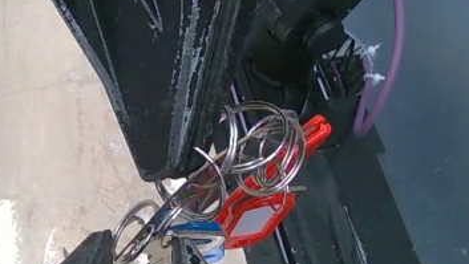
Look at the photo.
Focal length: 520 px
Operator: Does the red-tagged key appear on the left or right relative to the tool tip?
Robot: The red-tagged key? right.
Operator: What is the depth gap between the gripper fingertips and the red-tagged key, along the approach direction only?
Robot: It's 1.9 cm.
